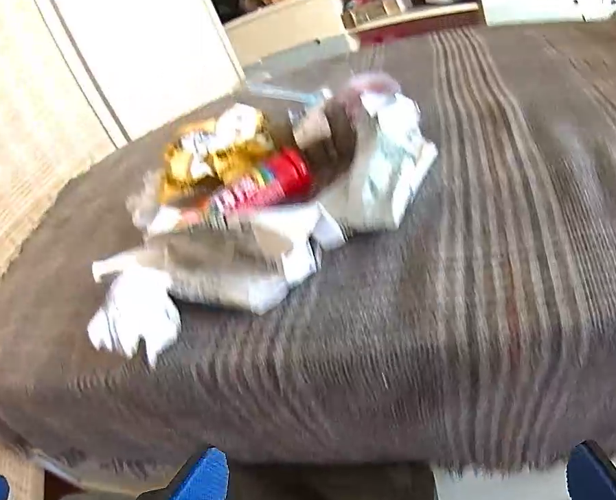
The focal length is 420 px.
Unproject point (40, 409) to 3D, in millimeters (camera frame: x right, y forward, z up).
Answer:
(-235, 290, -117)

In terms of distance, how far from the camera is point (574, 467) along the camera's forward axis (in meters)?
0.082

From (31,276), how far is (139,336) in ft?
1.214

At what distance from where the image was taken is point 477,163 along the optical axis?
0.239 metres

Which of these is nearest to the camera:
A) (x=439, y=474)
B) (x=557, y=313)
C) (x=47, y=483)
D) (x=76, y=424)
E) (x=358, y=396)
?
(x=557, y=313)

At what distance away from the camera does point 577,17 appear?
115.4cm

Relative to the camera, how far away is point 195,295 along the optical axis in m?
0.222

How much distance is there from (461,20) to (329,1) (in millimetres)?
501

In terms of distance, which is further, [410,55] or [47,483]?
[47,483]

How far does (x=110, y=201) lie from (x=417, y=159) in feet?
1.345

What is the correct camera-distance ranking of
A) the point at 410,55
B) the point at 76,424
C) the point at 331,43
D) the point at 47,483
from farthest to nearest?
the point at 331,43 → the point at 47,483 → the point at 410,55 → the point at 76,424

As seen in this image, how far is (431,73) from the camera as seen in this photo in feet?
1.286

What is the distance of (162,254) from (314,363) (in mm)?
115

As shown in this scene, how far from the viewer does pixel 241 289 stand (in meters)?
0.203

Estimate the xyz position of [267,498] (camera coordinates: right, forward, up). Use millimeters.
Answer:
(-47, 345, -227)

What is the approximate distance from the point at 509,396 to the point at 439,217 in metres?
0.097

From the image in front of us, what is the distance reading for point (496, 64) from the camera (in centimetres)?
36.8

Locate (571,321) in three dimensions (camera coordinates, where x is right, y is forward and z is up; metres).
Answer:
(0.099, 0.137, -0.024)

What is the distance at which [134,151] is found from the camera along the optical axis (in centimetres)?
65.3

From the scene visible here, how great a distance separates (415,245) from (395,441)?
0.365 ft

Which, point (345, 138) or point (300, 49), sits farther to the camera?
point (300, 49)

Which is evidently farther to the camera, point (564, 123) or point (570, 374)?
point (564, 123)

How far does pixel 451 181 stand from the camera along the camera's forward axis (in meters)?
0.232
